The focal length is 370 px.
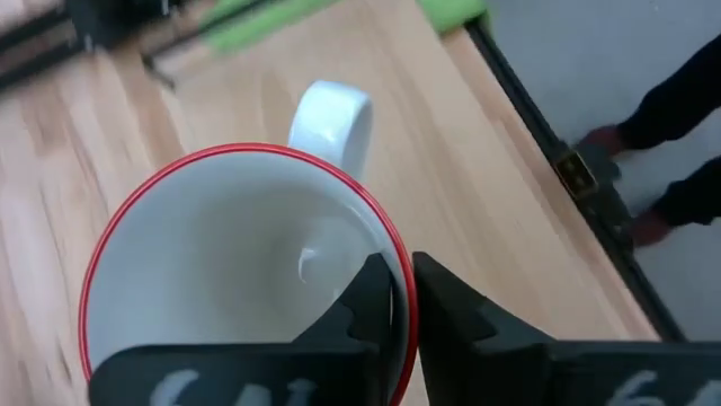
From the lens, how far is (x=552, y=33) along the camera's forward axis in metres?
1.279

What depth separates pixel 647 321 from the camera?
349mm

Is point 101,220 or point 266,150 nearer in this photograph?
point 266,150

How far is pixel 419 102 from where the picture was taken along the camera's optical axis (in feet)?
0.846

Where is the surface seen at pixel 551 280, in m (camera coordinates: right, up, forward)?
(0.118, -0.047, 0.229)

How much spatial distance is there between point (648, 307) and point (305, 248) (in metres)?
0.375

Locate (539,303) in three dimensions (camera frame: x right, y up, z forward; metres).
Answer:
(0.109, -0.061, 0.227)

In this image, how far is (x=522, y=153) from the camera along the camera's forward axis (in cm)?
39.1

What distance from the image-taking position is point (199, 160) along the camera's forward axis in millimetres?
97

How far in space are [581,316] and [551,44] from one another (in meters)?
1.333

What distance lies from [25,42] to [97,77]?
0.371 feet

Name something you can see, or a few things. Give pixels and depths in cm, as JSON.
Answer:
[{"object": "white mug", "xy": [236, 271], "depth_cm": 13.3}]

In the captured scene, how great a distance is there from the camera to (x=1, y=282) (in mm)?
427

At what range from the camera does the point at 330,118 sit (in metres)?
0.098

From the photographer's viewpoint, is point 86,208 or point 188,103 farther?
point 86,208

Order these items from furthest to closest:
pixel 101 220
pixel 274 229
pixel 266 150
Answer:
1. pixel 101 220
2. pixel 274 229
3. pixel 266 150

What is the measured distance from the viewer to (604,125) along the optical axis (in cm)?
119.4

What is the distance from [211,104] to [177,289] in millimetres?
195
